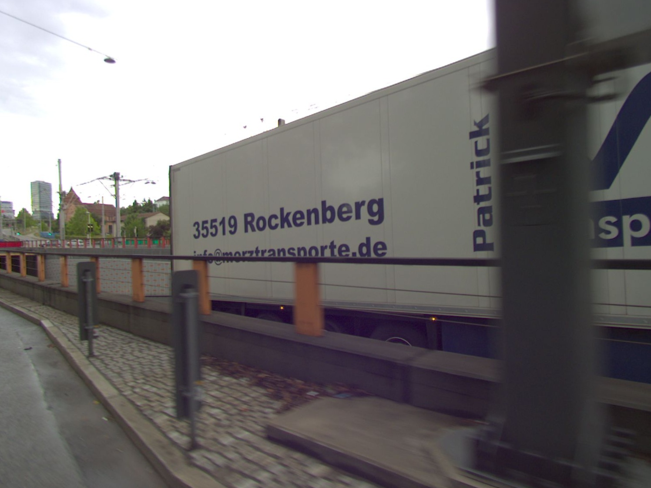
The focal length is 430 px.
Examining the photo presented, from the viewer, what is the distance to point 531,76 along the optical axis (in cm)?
200

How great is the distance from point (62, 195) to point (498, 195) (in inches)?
2536

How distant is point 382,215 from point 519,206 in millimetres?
3561

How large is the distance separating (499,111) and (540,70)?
0.23 m

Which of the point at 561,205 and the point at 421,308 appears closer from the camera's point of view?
the point at 561,205

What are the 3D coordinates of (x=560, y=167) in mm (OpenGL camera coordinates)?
(1038, 328, -1993)

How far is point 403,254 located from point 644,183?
2.24 metres

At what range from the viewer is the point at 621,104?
13.3 ft

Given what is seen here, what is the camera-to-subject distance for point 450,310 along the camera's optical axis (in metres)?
5.08

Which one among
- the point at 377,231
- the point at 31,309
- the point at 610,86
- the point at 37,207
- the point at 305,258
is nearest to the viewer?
the point at 610,86

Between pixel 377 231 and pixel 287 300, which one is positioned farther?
pixel 287 300

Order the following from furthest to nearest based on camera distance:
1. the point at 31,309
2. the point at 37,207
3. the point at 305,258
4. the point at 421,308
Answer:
the point at 37,207, the point at 31,309, the point at 421,308, the point at 305,258

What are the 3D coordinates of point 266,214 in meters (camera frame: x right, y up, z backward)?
(-0.99, 0.48, -7.23)

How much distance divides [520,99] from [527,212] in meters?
0.53

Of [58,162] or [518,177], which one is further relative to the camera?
[58,162]

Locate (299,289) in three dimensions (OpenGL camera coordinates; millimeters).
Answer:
(-262, -436, -4292)

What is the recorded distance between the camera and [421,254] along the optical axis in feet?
11.3

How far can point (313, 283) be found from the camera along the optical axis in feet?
13.6

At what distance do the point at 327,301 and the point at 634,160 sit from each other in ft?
12.7

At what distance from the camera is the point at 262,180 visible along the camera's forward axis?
7303mm

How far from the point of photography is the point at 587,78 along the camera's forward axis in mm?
1888

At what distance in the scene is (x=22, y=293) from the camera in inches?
448

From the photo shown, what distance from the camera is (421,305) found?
5.35 m
